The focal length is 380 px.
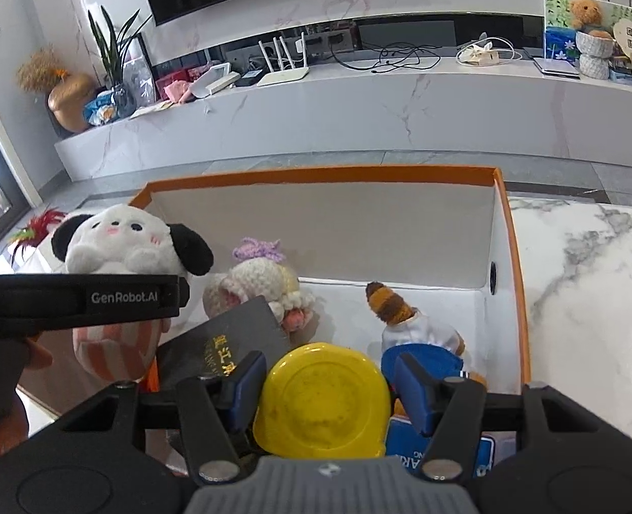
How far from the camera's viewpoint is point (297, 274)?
339mm

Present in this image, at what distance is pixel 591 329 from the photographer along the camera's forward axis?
0.778 ft

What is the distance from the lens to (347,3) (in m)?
1.243

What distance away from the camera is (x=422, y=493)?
0.048m

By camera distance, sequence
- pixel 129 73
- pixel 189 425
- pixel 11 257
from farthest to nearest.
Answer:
pixel 129 73
pixel 11 257
pixel 189 425

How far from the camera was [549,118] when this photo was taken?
3.491 ft

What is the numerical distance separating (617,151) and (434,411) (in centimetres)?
146.9

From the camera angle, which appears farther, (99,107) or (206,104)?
(99,107)

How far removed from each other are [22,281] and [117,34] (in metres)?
2.001

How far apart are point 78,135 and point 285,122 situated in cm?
132.3

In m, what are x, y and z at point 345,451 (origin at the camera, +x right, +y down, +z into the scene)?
(0.009, 0.063, 0.111)

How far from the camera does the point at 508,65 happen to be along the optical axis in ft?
3.636

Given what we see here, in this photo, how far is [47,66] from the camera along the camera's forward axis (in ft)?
5.343

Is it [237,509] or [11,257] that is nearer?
[237,509]

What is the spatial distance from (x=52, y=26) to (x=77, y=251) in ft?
8.230

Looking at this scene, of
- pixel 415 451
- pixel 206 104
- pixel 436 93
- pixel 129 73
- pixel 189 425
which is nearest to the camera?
pixel 189 425

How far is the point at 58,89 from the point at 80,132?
31.0 cm

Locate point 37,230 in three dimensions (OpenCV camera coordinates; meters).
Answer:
(-0.563, -0.060, 0.615)

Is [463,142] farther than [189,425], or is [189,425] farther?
[463,142]

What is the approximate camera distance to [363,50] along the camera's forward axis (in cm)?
138.0

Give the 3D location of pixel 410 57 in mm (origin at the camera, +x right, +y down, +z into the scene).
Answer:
(354, -772, 1292)

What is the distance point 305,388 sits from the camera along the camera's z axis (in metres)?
0.120

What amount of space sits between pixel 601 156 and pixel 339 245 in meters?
1.314
